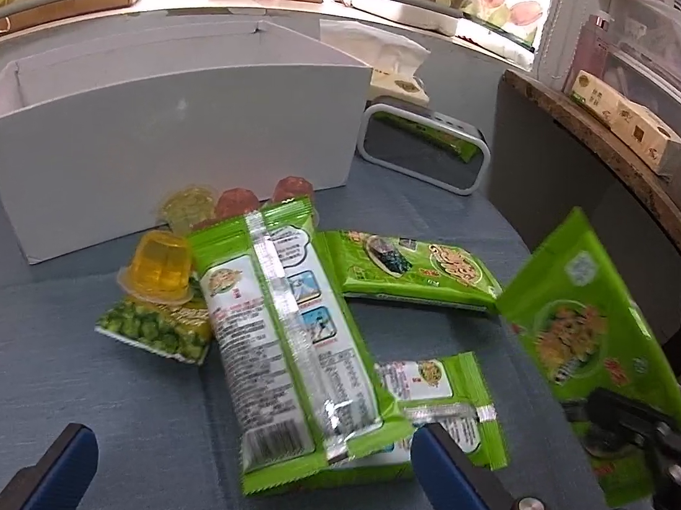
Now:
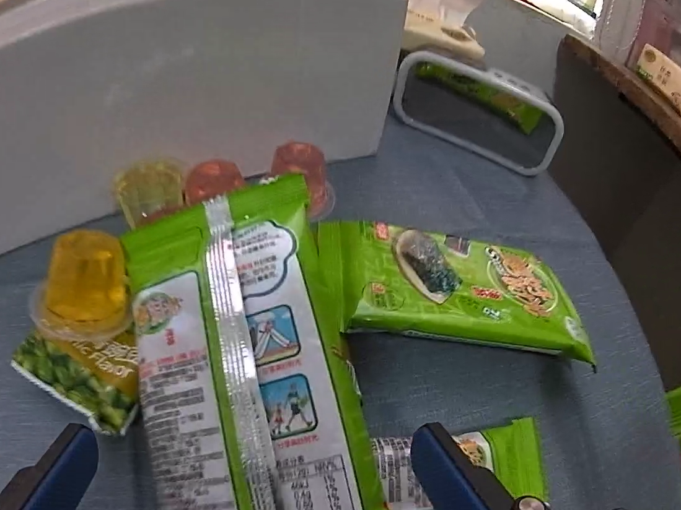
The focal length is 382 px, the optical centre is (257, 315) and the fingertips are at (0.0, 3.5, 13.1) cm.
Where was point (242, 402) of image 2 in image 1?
[290, 324]
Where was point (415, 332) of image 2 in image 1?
[384, 294]
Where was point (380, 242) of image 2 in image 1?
[354, 243]
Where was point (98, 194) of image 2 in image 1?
[146, 211]
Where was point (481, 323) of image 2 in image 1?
[428, 288]
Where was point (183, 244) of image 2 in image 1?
[234, 240]
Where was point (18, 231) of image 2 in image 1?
[77, 236]
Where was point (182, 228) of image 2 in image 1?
[229, 231]
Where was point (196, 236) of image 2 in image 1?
[240, 236]
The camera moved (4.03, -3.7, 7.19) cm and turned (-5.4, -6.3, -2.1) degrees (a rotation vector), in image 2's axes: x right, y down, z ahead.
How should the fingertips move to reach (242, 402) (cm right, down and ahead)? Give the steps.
In image 1: (290, 324)
Lens distortion: small
Without the rotation = (290, 324) rotated by (5.4, 6.3, 2.1) degrees = (333, 290)
Shift in y = 290 - 402 = -112 px
Pixels from centre = 290 - 315 = -25 px
Depth = (focal length · move down - pixels from centre · move ahead) / shift = (382 · (-3.7) - (-25) · 7.19) / (-112) = (-1413.4 - (-179.75)) / (-112) = -1233.65 / (-112) = 11.0 cm
Right of the camera = (x - centre x) · depth / focal length = (242 - 257) · 11.0 / 382 = -0.4 cm
Down from the camera = (y - centre y) · depth / focal length = (402 - 315) · 11.0 / 382 = 2.5 cm
Offset = (right, down, depth) - fingertips = (-0.4, 2.5, 11.0) - (0.0, 3.5, 13.1) = (-0.4, -1.0, -2.1) cm
Between the fingers? maybe
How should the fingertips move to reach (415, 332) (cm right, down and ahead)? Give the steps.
In image 1: (384, 294)
Lens distortion: small
Without the rotation = (384, 294) rotated by (5.4, 6.3, 2.1) degrees = (436, 262)
Shift in y = 262 - 332 = -70 px
Pixels from centre = 262 - 315 = -53 px
Depth = (focal length · move down - pixels from centre · move ahead) / shift = (382 · (-3.7) - (-53) · 7.19) / (-70) = (-1413.4 - (-381.07)) / (-70) = -1032.33 / (-70) = 14.7 cm
Right of the camera ≈ 6.5 cm
Down from the camera ≈ 0.7 cm
Offset = (right, down, depth) - fingertips = (6.5, 0.7, 14.7) - (0.0, 3.5, 13.1) = (6.5, -2.8, 1.6) cm
Between the fingers? no
